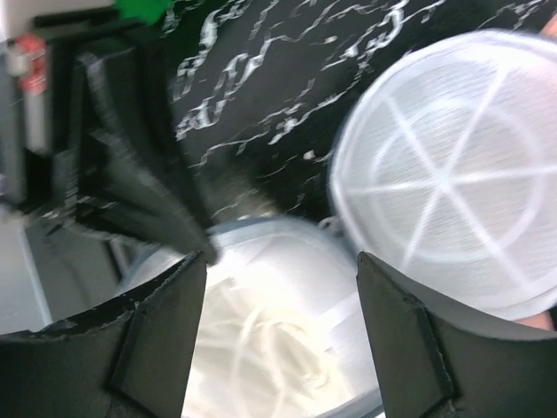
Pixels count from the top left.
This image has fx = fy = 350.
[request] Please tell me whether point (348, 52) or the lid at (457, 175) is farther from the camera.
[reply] point (348, 52)
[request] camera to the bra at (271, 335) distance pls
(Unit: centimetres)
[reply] 21.6 cm
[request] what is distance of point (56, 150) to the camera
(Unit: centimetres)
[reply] 14.7 cm
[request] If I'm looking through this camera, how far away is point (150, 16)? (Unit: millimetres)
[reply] 340 mm
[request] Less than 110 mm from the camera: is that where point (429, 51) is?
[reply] nope
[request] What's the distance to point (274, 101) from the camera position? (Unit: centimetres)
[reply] 28.6 cm
